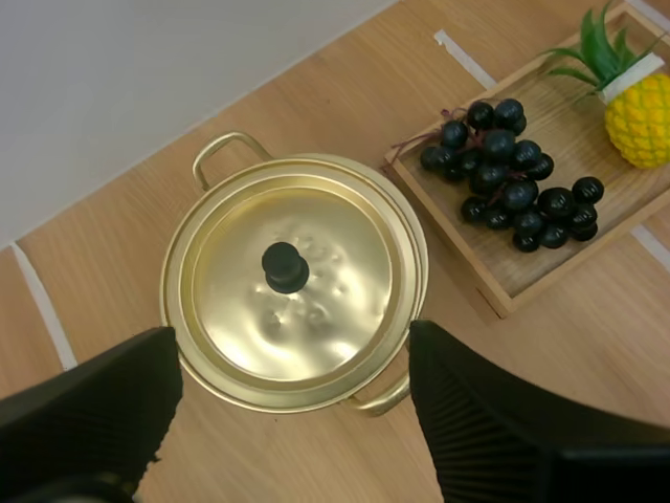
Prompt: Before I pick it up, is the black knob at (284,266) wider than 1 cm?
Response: yes

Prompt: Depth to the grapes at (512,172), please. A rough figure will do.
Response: 30 cm

